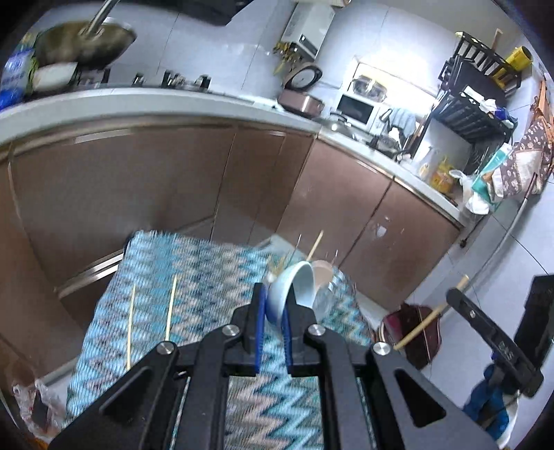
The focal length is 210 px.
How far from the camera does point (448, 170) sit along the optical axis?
1.013 meters

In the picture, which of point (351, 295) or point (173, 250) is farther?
point (351, 295)

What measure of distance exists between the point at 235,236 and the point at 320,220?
0.489 m

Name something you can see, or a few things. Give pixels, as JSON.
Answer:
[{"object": "pale blue ceramic spoon", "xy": [294, 286]}]

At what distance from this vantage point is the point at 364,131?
51.01 inches

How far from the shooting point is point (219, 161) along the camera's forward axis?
0.571m

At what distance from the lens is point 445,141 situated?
1012mm

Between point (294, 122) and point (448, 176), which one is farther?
point (448, 176)

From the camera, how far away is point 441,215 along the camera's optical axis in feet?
2.580

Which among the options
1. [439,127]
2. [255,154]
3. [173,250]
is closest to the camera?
[173,250]

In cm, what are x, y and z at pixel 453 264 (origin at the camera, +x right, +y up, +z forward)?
(80.5, -14.3, 69.3)

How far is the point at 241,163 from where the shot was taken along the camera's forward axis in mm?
662

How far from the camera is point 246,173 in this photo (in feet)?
2.351

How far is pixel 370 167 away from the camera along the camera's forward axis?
914 millimetres

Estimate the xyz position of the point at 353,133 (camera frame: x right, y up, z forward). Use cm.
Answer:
(43.1, 54.7, 101.2)

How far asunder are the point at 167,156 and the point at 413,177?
3.204ft

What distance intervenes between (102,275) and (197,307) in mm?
284

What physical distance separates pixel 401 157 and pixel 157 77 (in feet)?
4.593
